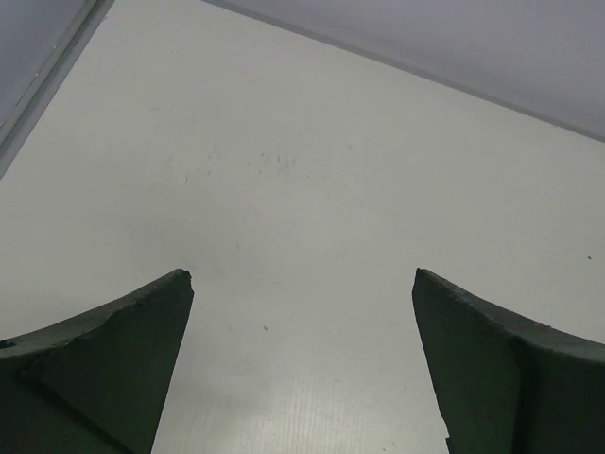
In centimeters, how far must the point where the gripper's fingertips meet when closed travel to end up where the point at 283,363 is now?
24.0

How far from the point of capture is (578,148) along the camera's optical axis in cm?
60.7

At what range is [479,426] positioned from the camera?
0.09m

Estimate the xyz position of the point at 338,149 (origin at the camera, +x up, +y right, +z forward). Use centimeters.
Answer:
(10.5, 4.7, 48.2)

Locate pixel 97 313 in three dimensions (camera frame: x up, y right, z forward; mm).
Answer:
(-21, -53, 95)

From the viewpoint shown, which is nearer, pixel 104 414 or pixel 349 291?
pixel 104 414

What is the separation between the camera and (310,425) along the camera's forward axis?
1.133ft

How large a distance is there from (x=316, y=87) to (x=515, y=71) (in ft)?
1.06

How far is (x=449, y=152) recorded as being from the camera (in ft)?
1.74

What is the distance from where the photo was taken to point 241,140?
1.480 feet

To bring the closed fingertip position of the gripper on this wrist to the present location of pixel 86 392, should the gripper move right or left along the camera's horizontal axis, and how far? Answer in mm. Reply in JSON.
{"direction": "left", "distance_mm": 46}

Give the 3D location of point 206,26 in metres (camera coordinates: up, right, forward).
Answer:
(0.286, -0.135, 0.513)

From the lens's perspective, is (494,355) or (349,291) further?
(349,291)

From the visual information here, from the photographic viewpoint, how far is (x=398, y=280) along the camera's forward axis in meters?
0.43

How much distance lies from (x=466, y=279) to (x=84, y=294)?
418mm

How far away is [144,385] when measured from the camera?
0.345 feet

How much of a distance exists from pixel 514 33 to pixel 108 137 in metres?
0.56

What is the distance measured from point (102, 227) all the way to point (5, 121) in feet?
0.54

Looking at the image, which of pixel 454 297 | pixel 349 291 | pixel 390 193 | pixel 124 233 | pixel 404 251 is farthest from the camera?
pixel 390 193

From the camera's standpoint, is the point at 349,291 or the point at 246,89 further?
the point at 246,89

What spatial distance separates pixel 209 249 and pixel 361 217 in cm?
18.3

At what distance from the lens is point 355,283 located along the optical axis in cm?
41.3

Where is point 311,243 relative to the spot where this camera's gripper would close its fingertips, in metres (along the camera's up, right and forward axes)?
(0.004, 0.010, 0.270)

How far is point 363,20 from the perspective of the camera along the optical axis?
0.55 metres

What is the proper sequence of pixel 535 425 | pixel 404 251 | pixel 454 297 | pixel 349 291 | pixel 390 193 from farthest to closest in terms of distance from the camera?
pixel 390 193 > pixel 404 251 > pixel 349 291 > pixel 454 297 > pixel 535 425

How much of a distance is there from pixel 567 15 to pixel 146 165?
1.894ft

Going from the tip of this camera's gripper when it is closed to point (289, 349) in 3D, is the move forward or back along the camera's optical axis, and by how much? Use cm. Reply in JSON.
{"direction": "forward", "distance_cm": 21.9}
